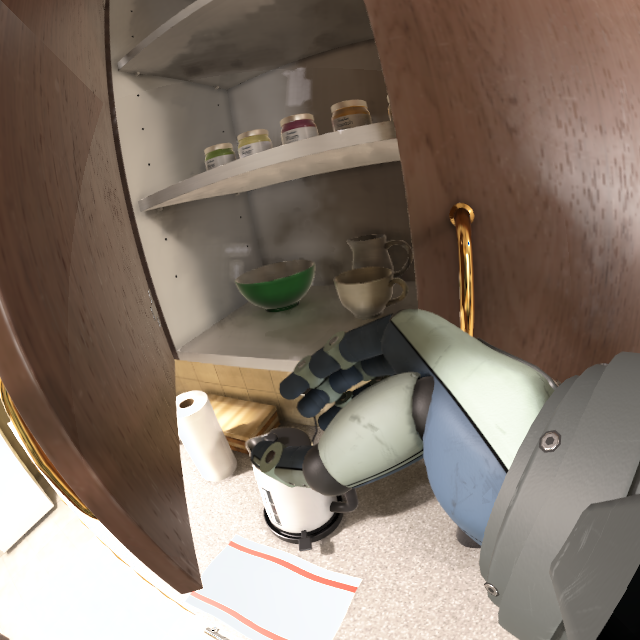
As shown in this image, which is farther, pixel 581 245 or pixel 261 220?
pixel 261 220

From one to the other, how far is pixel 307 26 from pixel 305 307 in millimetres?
487

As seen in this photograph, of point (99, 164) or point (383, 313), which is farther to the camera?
point (383, 313)

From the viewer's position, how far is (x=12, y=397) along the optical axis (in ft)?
0.27

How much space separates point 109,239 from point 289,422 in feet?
2.64

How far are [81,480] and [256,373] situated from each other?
0.83 metres

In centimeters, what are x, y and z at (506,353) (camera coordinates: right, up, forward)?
(5.1, -0.9, 7.8)

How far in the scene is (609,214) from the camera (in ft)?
0.57

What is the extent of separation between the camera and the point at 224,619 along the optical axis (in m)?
0.39

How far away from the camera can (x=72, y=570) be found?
3.612 ft

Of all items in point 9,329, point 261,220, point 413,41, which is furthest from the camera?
point 261,220

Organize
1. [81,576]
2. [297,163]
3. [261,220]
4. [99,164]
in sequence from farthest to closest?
[81,576] → [261,220] → [297,163] → [99,164]

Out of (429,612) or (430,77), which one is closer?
(430,77)

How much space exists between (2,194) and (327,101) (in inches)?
22.73

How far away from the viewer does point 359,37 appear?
409 mm

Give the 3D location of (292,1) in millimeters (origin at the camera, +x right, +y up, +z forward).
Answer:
(-37, 424, 275)

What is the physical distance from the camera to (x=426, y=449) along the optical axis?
0.07 metres

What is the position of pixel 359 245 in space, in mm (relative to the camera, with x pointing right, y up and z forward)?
(66, 125, 524)

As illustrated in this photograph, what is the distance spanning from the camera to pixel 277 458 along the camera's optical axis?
11.1 centimetres

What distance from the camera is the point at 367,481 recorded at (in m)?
0.08

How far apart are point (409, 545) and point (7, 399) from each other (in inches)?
26.00

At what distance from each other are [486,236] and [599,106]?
158 mm

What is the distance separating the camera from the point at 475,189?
0.22 metres
